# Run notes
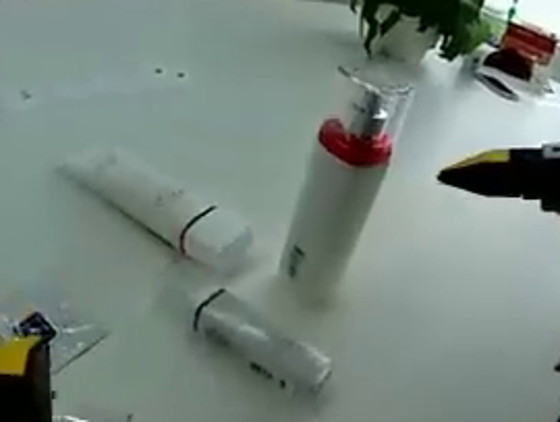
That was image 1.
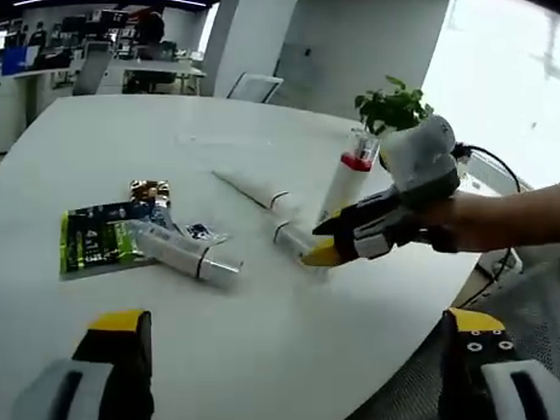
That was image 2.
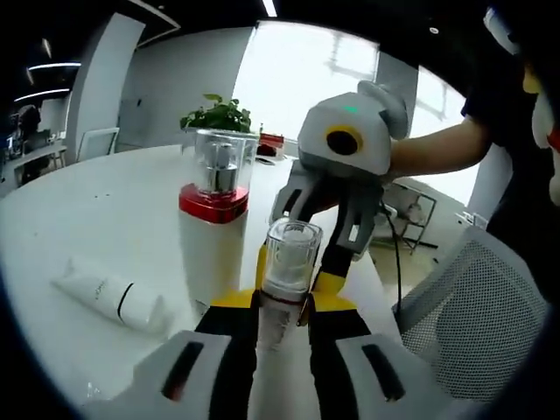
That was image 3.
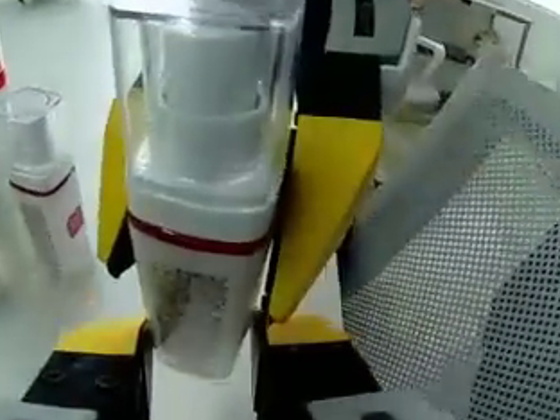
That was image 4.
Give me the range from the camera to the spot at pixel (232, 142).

6.2 cm

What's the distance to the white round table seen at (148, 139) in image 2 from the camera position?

52.5 cm

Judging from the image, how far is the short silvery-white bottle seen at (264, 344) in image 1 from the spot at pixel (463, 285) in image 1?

20.8 cm

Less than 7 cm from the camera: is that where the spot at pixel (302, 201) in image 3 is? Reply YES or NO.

NO

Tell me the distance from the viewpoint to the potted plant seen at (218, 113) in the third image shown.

72.9 cm

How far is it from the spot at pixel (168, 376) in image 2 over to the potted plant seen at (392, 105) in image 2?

111.3 cm

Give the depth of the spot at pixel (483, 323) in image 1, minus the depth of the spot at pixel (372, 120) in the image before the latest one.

22.5 cm

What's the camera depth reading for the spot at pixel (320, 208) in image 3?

18.4 cm

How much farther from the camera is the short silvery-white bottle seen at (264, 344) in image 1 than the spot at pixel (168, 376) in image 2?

8.3 cm

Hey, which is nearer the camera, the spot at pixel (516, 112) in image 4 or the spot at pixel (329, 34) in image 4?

The spot at pixel (329, 34) in image 4

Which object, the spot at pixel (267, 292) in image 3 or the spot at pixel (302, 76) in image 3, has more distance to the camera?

The spot at pixel (302, 76) in image 3

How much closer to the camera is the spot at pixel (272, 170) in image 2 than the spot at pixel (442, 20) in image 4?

141.5 cm

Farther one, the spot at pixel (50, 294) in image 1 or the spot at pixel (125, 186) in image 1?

The spot at pixel (125, 186) in image 1

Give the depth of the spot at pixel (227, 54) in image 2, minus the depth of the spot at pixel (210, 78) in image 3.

47.7 cm

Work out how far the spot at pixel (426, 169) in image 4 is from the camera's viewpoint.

23.7 cm

